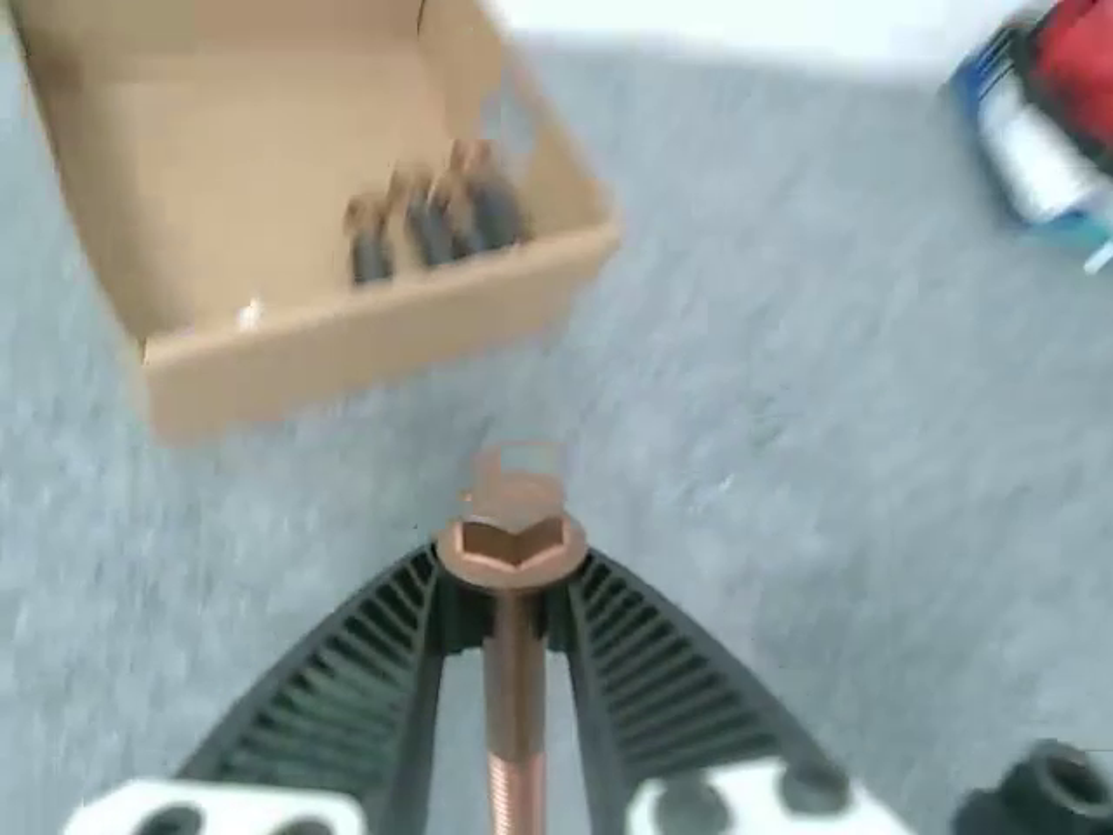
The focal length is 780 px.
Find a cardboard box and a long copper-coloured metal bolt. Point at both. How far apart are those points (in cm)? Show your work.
Cardboard box: pixel (218, 129), depth ≈ 35.0 cm
Long copper-coloured metal bolt: pixel (515, 543), depth ≈ 10.8 cm
Gap across the image ≈ 20.4 cm
Depth gap = 35.0 - 10.8 = 24.2 cm
Straight-line distance = sqrt(gap across the image^2 + depth gap^2) = sqrt(20.4^2 + 24.2^2) = 31.7 cm
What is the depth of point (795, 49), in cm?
52.7
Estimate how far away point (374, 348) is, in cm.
30.5
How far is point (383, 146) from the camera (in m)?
0.376
